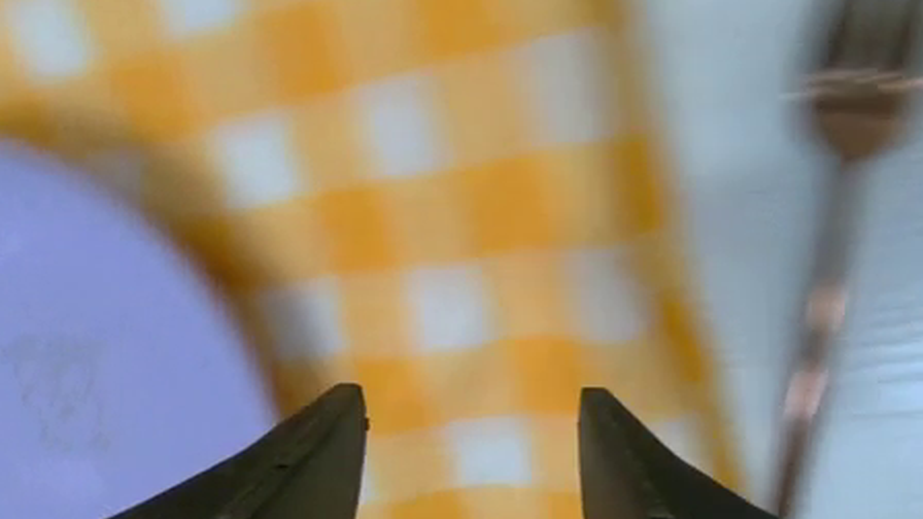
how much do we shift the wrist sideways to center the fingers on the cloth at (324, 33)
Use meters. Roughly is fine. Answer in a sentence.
The off-center distance of the cloth at (324, 33) from the gripper centerline is 0.04 m left.

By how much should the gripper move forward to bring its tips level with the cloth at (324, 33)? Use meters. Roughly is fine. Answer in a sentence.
The cloth at (324, 33) lies ahead of the gripper tips, along the gripper axis, by 0.11 m.

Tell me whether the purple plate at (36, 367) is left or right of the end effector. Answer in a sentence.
The side of the gripper that the purple plate at (36, 367) is on is the left.

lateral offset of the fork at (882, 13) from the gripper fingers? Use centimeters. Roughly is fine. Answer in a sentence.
I need to move sideways to line up with the fork at (882, 13), and the move is 9 cm right.

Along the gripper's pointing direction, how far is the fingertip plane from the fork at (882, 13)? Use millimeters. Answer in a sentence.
Along the tool axis, the fork at (882, 13) sits beyond the tool tip by 88 mm.

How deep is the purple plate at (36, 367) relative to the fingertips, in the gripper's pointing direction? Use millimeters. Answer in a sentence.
Only counting the approach direction, the purple plate at (36, 367) is forward of the fingertip plane by 79 mm.

